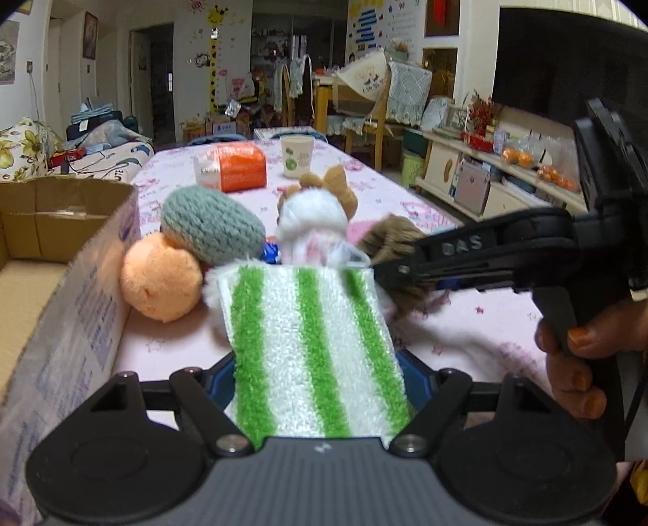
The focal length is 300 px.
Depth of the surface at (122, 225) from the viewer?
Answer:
Depth: 18.8 centimetres.
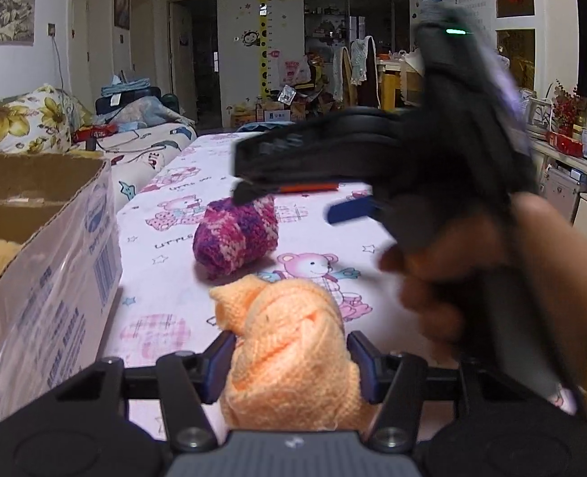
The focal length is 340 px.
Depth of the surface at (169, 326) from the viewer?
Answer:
Depth: 20.0 centimetres.
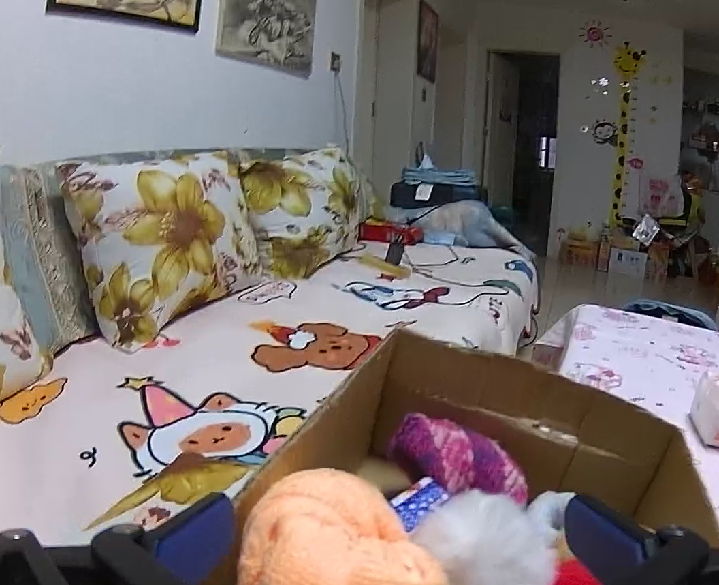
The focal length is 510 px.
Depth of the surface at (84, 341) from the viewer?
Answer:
Depth: 79.5 centimetres.
